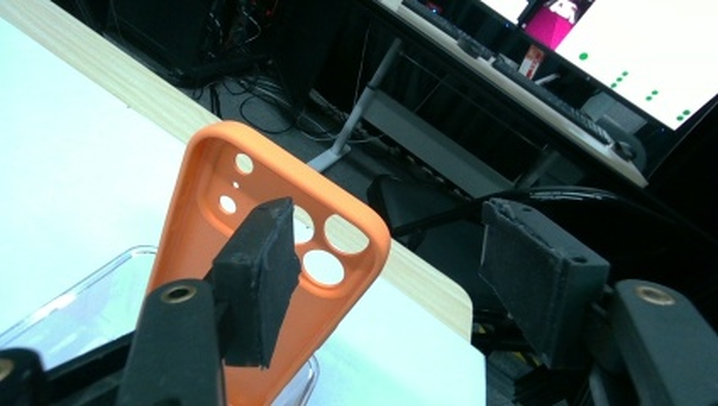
Along the optical axis, what's the offset from the case at <204, 193> to the lit monitor at <644, 51>?
A: 1.0 metres
B: 2.0 metres
C: 3.8 metres
D: 0.5 metres
A
Work out which of pixel <478, 21> and the tray at <75, 312> is closer to the camera.
A: pixel <478, 21>
B: the tray at <75, 312>
B
depth from camera for pixel <381, 364>
A: 0.5 metres
B: 0.3 metres
B
Check: pixel <566, 98> nearer than 0.82 metres to camera?
A: No
B: Yes
A
